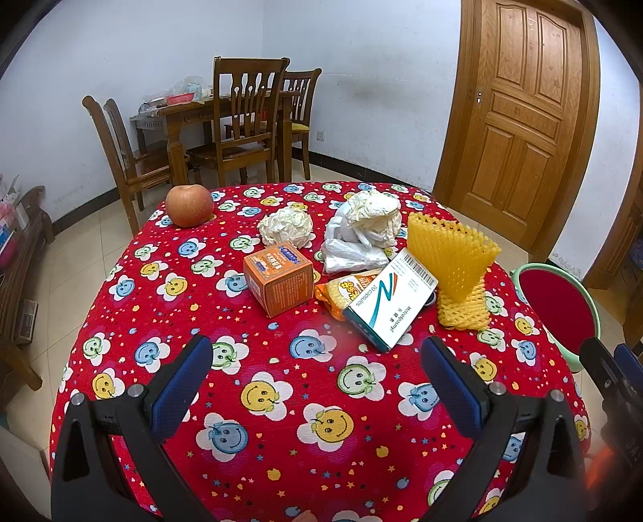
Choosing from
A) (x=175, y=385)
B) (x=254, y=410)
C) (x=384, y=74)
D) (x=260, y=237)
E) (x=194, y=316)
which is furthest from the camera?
(x=384, y=74)

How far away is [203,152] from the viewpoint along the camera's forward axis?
3.817 feet

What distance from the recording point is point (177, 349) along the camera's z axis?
7.24 inches

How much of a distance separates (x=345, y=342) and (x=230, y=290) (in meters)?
0.127

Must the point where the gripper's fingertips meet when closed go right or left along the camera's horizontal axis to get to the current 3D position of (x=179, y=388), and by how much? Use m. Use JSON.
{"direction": "left", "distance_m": 0.050}

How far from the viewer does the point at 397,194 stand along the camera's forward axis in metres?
0.454

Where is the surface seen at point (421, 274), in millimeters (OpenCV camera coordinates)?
(97, 8, 218)

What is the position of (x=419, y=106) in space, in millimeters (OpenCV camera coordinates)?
(693, -1096, 1333)

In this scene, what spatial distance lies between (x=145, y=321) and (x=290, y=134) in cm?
148.1

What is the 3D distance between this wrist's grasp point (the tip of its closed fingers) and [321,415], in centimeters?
7.4

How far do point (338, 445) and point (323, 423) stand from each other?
0.020 m

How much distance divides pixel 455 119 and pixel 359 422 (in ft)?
5.669

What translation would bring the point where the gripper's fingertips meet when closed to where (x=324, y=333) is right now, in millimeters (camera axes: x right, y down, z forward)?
(6, 24, 81)

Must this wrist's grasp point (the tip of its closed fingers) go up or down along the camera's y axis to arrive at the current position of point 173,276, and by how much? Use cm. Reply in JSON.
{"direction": "up", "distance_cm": 2.3}

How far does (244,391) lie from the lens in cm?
16.3

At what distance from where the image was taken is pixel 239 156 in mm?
1132

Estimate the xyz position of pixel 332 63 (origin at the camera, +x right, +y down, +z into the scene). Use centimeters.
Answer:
(11.3, -169.1, 155.2)

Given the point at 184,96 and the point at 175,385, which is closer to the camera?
the point at 175,385

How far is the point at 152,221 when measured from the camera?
0.352m

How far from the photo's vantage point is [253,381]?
171mm

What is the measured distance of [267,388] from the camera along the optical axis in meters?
0.167

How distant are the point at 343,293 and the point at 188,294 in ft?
0.526

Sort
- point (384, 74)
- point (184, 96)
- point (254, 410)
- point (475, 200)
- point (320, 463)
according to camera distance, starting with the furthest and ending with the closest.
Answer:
point (475, 200) > point (384, 74) > point (184, 96) > point (254, 410) > point (320, 463)

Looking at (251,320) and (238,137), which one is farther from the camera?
(238,137)

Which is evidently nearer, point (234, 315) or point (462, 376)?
point (462, 376)

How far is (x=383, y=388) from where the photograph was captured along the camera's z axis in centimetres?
16.8

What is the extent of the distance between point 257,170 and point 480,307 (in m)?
2.156
